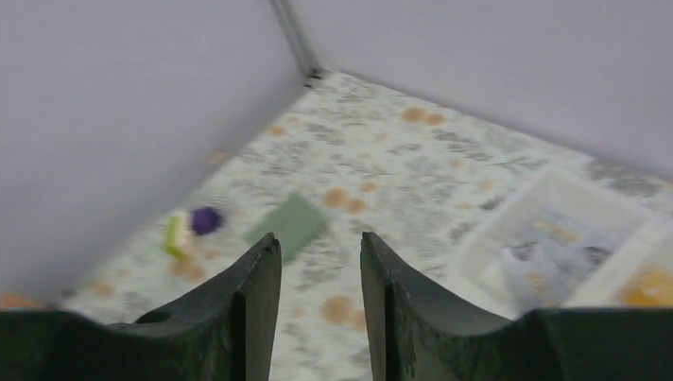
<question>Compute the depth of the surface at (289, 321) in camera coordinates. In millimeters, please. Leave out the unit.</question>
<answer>521</answer>
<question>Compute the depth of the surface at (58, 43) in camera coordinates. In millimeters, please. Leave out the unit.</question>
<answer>587</answer>
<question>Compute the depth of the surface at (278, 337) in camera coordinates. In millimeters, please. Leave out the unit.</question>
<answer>512</answer>
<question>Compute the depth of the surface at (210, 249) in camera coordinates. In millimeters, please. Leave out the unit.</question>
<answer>643</answer>
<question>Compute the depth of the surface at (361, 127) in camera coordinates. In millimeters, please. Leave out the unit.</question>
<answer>715</answer>
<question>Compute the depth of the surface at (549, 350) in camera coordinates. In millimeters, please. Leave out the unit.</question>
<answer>33</answer>
